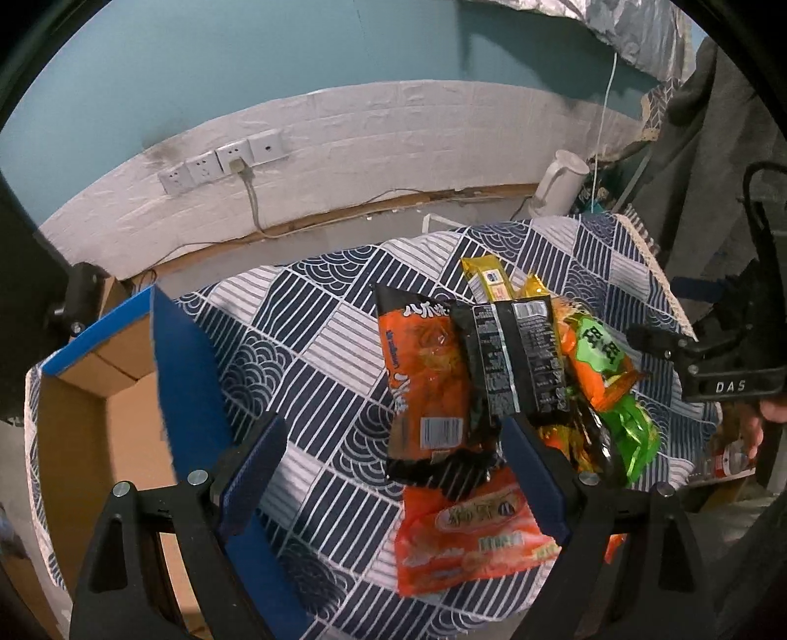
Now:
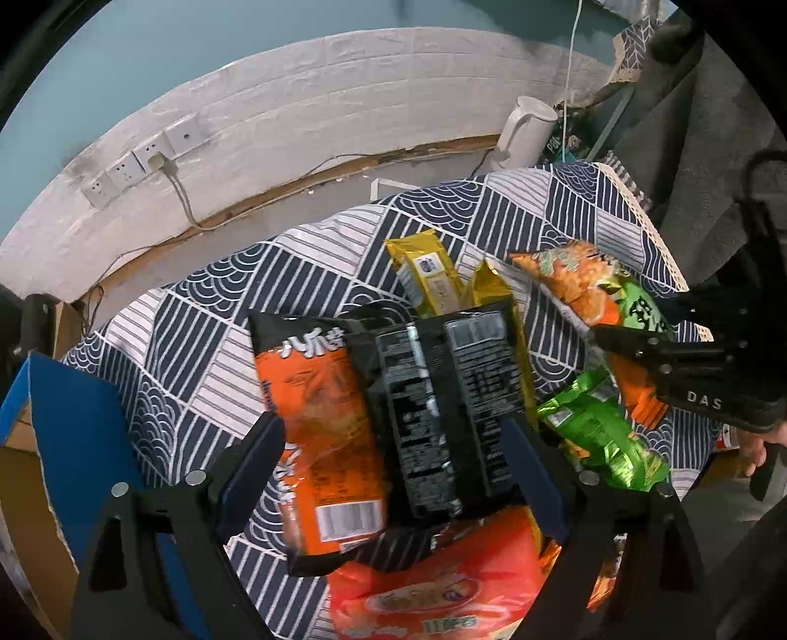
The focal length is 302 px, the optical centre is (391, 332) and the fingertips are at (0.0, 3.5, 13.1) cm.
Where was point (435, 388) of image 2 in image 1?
[506, 339]
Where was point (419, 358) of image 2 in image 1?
[497, 321]
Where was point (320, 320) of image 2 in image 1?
[427, 299]
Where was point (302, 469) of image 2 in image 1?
[415, 388]
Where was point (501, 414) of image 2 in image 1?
[545, 358]
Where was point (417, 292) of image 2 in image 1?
[483, 295]
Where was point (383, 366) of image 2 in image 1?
[476, 324]
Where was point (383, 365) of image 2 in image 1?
[475, 323]
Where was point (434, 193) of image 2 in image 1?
[494, 229]
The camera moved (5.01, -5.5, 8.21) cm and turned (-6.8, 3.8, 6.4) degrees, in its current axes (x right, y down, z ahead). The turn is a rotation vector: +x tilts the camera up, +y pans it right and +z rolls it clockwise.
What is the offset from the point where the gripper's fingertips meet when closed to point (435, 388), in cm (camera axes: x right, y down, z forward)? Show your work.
In image 1: (506, 339)
Lens distortion: small
Without the rotation = (506, 339) rotated by (6.8, -3.8, -6.4) degrees = (482, 292)
Shift in y = 292 - 388 = -96 px
Pixels from centre = 292 - 332 = -40 px
Depth = (focal length × move down - pixels from centre × move ahead) / shift = (302 × (-5.5) - (-40) × 8.21) / (-96) = (-1661 - (-328.4)) / (-96) = -1332.6 / (-96) = 13.9 cm
Right of the camera = (x - centre x) × depth / focal length = (435 - 391) × 13.9 / 302 = 2.0 cm
Down from the camera = (y - centre y) × depth / focal length = (388 - 332) × 13.9 / 302 = 2.6 cm
Offset = (right, down, depth) - fingertips = (2.0, 2.6, 13.9) - (0.0, 3.5, 13.1) = (2.0, -0.9, 0.8) cm
Would closing now pinch that exact spot? maybe
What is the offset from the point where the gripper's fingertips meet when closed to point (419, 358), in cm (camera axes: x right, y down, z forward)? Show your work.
In image 1: (497, 321)
Lens distortion: small
Without the rotation = (497, 321) rotated by (6.8, -3.8, -6.4) degrees = (472, 275)
Shift in y = 275 - 358 = -83 px
Pixels from centre = 275 - 332 = -57 px
Depth = (focal length × move down - pixels from centre × move ahead) / shift = (302 × (-5.5) - (-57) × 8.21) / (-83) = (-1661 - (-467.97)) / (-83) = -1193.03 / (-83) = 14.4 cm
Right of the camera = (x - centre x) × depth / focal length = (419 - 391) × 14.4 / 302 = 1.3 cm
Down from the camera = (y - centre y) × depth / focal length = (358 - 332) × 14.4 / 302 = 1.2 cm
Offset = (right, down, depth) - fingertips = (1.3, 1.2, 14.4) - (0.0, 3.5, 13.1) = (1.3, -2.3, 1.3) cm
Would closing now pinch that exact spot? no
